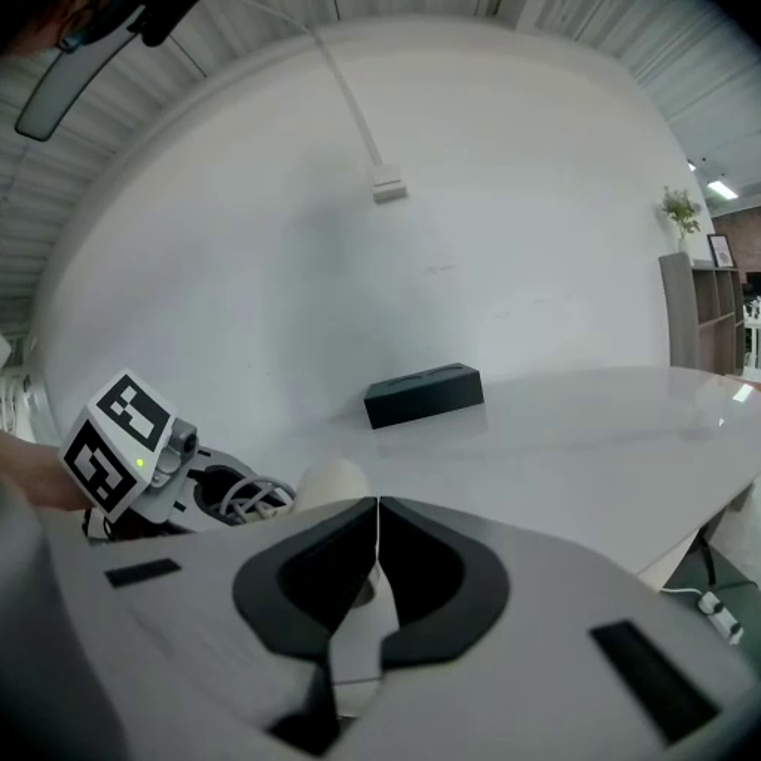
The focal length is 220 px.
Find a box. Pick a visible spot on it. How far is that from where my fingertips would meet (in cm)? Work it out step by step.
Where the fingertips would meet: at (361, 487), depth ≈ 10.7 cm
Box: at (425, 394), depth ≈ 44.3 cm
Ahead = object depth - fingertip depth = 44.3 - 10.7 = 33.6 cm
Right of the fingertips ≈ 10.7 cm
Down from the fingertips ≈ -2.7 cm
Straight-line distance = sqrt(ahead^2 + right^2 + down^2) = sqrt(33.6^2 + 10.7^2 + (-2.7)^2) = 35.4 cm
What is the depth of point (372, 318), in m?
0.563
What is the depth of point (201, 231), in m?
0.541
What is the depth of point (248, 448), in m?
0.666
